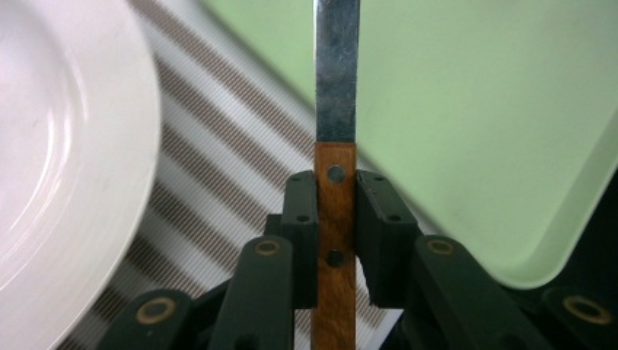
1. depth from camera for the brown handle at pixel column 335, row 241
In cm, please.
9.5cm.
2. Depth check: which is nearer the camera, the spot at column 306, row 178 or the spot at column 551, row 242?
The spot at column 306, row 178.
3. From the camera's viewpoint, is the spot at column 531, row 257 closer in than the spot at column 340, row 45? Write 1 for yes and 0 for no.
0
